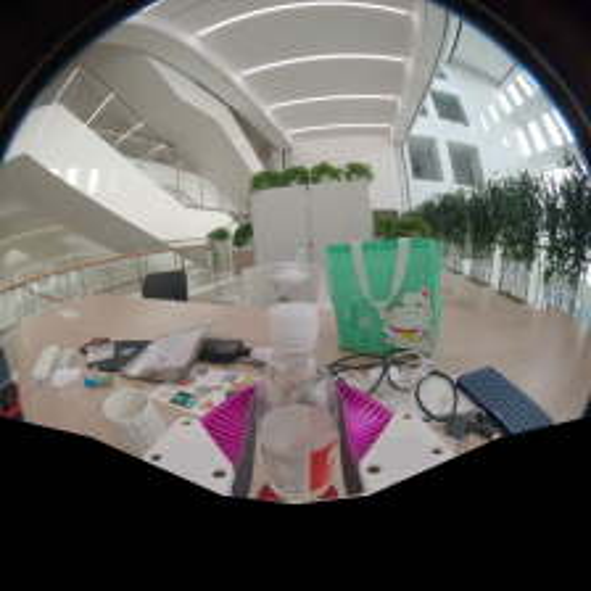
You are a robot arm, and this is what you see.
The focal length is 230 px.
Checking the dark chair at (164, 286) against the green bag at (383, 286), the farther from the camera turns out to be the dark chair.
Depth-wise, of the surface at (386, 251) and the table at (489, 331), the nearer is the surface at (386, 251).
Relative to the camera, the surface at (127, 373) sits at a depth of 38.7cm.
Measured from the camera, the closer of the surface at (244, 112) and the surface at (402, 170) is the surface at (244, 112).
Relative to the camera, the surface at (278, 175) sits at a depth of 268.1cm.
